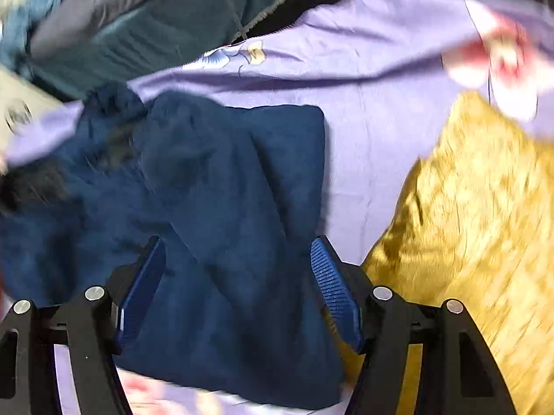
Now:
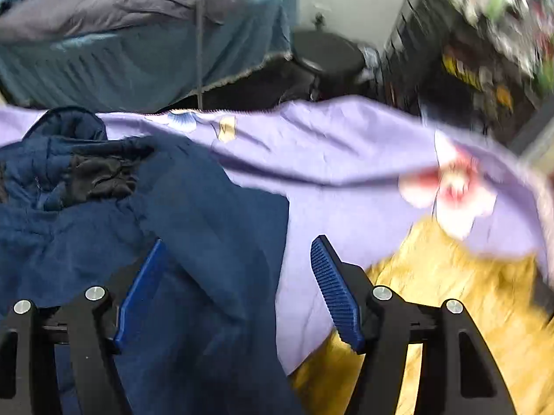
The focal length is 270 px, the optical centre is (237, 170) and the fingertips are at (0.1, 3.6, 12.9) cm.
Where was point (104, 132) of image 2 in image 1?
[136, 98]
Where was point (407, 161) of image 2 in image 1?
[445, 38]
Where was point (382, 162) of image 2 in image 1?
[419, 44]
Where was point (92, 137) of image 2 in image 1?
[126, 106]
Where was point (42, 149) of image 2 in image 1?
[85, 133]
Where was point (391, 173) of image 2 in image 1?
[430, 53]
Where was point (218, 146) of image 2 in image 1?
[247, 71]
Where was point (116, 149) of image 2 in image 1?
[140, 112]
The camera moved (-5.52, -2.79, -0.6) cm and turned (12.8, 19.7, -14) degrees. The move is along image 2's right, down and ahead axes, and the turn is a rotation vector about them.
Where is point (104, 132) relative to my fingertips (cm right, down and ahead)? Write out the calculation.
In image 1: (136, 98)
Lens distortion: too large to triangulate
Depth by eye ≈ 29.0 cm
Right of the camera ≈ -15.7 cm
Down from the camera ≈ -4.5 cm
Offset = (right, down, depth) - fingertips = (-15.7, -4.5, 29.0) - (0.1, 3.6, 12.9) = (-15.8, -8.1, 16.1) cm
Would the fingertips close on that exact spot? no
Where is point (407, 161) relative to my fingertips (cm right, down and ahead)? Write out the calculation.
In image 1: (445, 38)
Lens distortion: too large to triangulate
Depth by eye ≈ 28.7 cm
Right of the camera ≈ 21.1 cm
Down from the camera ≈ -1.1 cm
Offset = (right, down, depth) - fingertips = (21.1, -1.1, 28.7) - (0.1, 3.6, 12.9) = (21.0, -4.7, 15.8) cm
Would the fingertips close on that exact spot? no
